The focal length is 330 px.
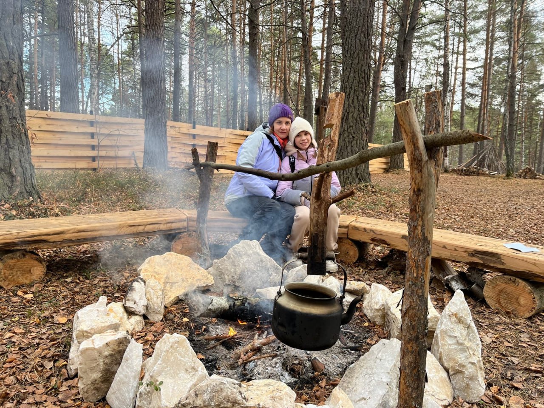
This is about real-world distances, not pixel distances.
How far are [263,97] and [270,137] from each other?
1038 inches

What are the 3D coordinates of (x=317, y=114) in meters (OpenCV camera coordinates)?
(0.58, -1.15, 4.25)

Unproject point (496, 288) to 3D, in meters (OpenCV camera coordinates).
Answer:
(2.13, 0.81, 3.16)

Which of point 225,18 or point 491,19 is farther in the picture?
point 491,19

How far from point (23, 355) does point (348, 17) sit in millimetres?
8043

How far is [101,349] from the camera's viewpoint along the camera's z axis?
6.48 feet

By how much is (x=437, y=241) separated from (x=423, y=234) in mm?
2084

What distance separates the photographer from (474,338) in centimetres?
223

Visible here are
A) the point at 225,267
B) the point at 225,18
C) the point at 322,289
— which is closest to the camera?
the point at 322,289

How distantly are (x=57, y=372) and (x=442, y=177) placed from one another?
1428cm

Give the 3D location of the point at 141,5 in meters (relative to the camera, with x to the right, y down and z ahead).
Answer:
(-6.56, -10.00, 16.70)

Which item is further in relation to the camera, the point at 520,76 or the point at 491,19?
the point at 520,76

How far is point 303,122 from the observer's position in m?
3.87

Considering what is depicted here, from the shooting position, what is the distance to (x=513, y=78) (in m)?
13.0

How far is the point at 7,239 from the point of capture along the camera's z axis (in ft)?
9.85

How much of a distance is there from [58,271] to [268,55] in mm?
21774

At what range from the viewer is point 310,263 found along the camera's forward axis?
327cm

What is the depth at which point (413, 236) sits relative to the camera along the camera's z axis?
5.27ft

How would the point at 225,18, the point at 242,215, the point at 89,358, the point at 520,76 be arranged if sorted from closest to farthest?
the point at 89,358 → the point at 242,215 → the point at 225,18 → the point at 520,76

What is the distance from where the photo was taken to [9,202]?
4.43 metres

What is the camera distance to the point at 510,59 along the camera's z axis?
501 inches

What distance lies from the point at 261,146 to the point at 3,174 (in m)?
3.51

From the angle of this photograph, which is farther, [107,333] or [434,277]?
[434,277]
